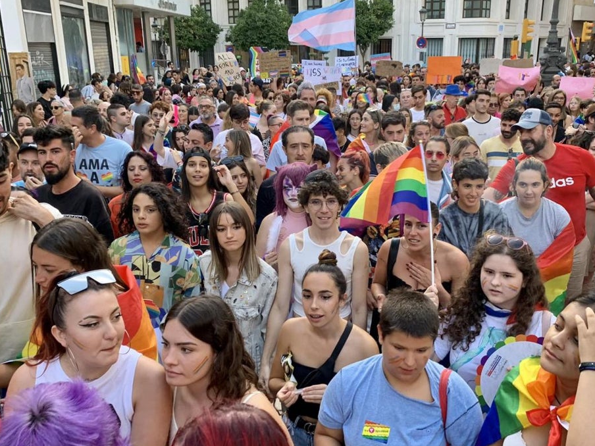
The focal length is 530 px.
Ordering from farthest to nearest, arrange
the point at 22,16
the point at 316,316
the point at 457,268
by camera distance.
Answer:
the point at 22,16
the point at 457,268
the point at 316,316

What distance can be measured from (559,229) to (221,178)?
272cm

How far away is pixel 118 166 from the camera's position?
5435mm

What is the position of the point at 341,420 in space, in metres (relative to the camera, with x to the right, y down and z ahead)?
(0.19, 0.84, 2.26)

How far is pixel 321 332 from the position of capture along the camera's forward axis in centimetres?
282

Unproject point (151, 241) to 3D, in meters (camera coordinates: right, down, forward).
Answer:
(-0.96, 0.12, 3.54)

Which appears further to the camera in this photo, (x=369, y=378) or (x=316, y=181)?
(x=316, y=181)

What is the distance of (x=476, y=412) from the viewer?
2145 mm

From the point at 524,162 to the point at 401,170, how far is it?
1.30m

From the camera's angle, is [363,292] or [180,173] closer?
[363,292]

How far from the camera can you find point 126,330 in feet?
8.12

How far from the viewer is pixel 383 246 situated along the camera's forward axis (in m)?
3.57

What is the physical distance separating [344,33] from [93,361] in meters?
10.4

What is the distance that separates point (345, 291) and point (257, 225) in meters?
2.25

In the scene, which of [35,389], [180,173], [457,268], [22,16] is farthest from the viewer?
[22,16]

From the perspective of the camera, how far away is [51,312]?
223cm

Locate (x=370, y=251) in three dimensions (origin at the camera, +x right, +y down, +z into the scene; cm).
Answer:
(58, 22, 414)

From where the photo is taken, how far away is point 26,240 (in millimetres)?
2884

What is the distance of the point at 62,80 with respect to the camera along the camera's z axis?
15.5 meters

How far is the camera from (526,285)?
2.76 meters

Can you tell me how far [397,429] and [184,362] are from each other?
90cm

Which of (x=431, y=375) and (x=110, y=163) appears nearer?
(x=431, y=375)

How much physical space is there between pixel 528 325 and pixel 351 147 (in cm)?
376
